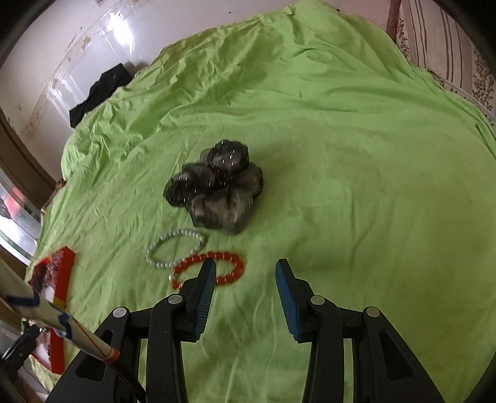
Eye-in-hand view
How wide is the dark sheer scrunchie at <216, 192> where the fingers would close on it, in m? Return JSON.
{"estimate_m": 0.079}

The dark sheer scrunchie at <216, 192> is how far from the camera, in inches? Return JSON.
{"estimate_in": 6.5}

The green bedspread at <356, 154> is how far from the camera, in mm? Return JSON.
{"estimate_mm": 167}

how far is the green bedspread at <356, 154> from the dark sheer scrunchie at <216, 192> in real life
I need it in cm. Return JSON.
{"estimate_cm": 14.7}

